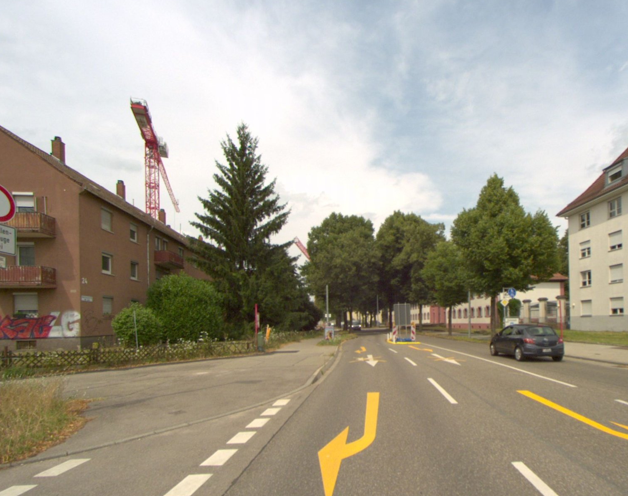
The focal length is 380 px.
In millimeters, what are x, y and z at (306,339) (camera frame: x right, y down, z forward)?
(-448, 7773, 32031)

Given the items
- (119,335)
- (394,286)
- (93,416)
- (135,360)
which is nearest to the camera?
(93,416)

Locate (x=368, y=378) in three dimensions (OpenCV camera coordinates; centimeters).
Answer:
(159, 372, 1044)

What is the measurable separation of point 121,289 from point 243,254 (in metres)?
9.23

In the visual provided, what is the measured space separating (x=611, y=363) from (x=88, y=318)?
2653cm

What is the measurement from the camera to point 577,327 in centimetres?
3192

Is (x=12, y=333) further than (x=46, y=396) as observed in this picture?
Yes

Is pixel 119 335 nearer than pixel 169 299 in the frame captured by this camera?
Yes

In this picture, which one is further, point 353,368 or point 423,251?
point 423,251

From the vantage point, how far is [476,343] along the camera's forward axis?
24489 mm

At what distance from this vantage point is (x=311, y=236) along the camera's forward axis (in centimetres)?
5980

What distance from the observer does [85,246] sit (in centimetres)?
2464

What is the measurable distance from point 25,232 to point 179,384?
17.5 metres

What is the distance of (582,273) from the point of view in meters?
32.2

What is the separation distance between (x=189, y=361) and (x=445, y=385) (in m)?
11.0

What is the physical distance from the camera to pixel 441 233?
44377 mm

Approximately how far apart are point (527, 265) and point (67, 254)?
86.8 feet

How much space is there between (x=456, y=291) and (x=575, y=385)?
24599 millimetres

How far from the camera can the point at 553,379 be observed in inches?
359

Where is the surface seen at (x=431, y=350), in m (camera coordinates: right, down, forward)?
(6.48, 5.53, 19.54)

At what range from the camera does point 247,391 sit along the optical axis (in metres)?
8.83

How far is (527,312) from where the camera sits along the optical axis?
4141 centimetres

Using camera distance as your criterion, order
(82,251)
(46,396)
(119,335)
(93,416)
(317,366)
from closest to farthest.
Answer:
(46,396) → (93,416) → (317,366) → (119,335) → (82,251)
